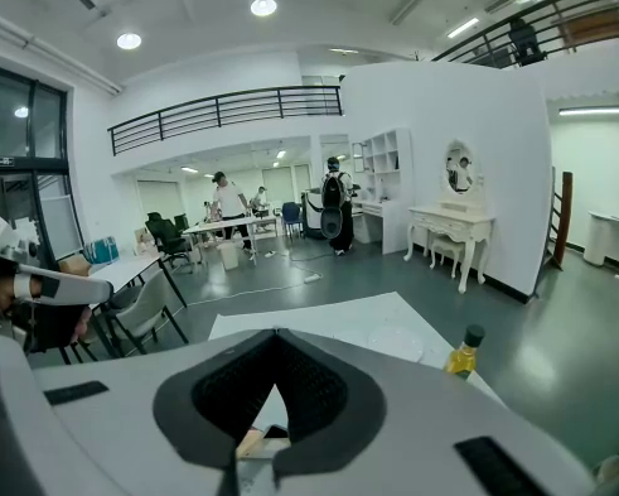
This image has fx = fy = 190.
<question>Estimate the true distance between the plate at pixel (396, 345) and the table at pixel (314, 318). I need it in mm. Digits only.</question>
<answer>280</answer>
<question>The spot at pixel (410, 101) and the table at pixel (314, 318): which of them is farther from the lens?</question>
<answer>spot at pixel (410, 101)</answer>
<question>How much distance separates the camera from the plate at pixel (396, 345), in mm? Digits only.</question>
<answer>508</answer>
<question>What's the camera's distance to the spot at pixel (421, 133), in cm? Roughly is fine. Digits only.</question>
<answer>220</answer>
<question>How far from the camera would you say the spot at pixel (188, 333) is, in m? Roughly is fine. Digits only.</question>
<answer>1.58</answer>
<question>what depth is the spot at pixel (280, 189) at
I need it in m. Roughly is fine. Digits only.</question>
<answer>4.83</answer>
